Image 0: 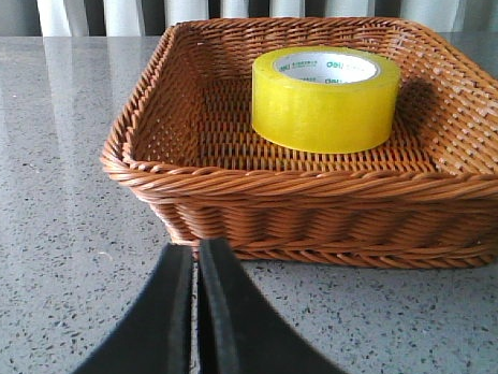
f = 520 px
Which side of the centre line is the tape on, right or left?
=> Right
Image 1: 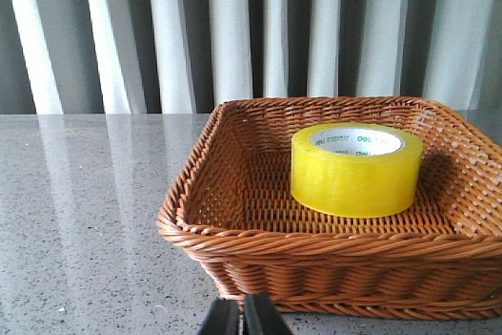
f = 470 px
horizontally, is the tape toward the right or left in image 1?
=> Right
